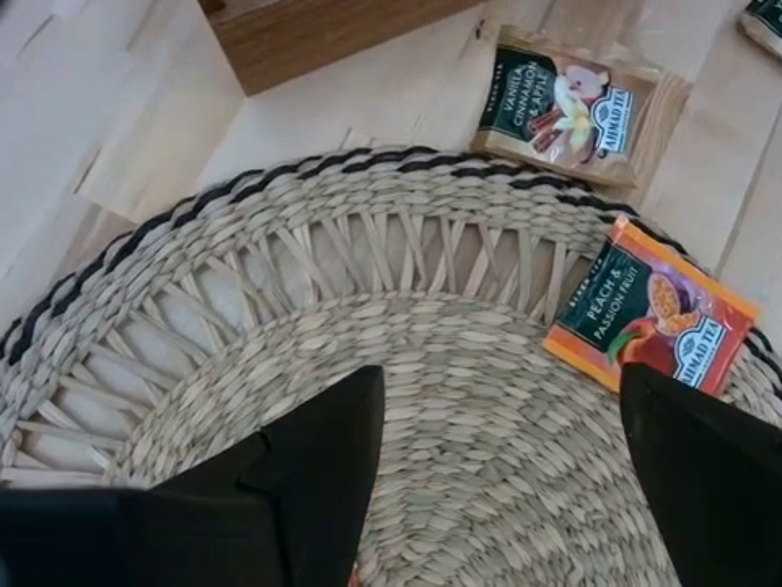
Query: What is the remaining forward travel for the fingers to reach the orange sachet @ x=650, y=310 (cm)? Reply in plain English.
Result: Along the gripper's pointing direction, the orange sachet @ x=650, y=310 lies ahead of the fingertips by 10.9 cm.
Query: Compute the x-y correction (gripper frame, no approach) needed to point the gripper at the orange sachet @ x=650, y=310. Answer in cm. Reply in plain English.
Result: The sideways and vertical offset from the gripper's axis to the orange sachet @ x=650, y=310 is 7.0 cm to the right and 2.4 cm down.
